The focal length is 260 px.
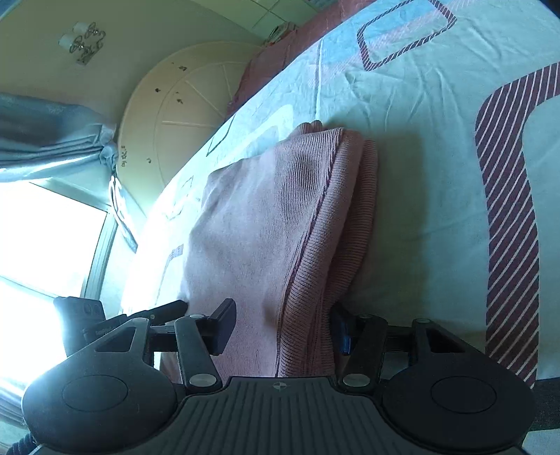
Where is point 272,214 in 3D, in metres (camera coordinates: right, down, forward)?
(-0.005, -0.020, 0.182)

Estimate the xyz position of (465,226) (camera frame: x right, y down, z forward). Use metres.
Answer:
(0.088, -0.008, 0.101)

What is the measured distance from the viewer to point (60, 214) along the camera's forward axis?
1027mm

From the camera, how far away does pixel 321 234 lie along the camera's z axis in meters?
0.14

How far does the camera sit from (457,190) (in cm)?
10.8

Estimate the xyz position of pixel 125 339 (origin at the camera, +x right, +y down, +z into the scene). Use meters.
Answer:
(-0.053, 0.033, 0.074)

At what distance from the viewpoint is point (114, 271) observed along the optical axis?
1107mm

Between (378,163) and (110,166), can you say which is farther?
(110,166)

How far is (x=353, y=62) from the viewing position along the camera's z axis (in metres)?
0.21

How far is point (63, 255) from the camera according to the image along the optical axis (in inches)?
39.84

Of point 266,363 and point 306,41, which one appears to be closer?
point 266,363

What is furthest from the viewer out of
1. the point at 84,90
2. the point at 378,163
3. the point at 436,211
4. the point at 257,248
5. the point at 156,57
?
the point at 156,57

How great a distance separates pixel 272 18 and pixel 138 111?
5.056 feet

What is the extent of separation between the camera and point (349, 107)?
195 mm

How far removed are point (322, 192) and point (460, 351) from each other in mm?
109

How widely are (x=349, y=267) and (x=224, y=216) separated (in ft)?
0.50

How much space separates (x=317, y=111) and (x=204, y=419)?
0.26 m

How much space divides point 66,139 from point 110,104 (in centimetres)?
40.7

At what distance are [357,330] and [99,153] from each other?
139.4 centimetres

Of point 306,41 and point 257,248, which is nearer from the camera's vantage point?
point 257,248

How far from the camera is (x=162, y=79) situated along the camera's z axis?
126.7 centimetres

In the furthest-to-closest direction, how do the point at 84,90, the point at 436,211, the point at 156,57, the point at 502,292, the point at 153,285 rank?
the point at 156,57 > the point at 84,90 > the point at 153,285 > the point at 436,211 > the point at 502,292

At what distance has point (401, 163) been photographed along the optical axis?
0.14 m
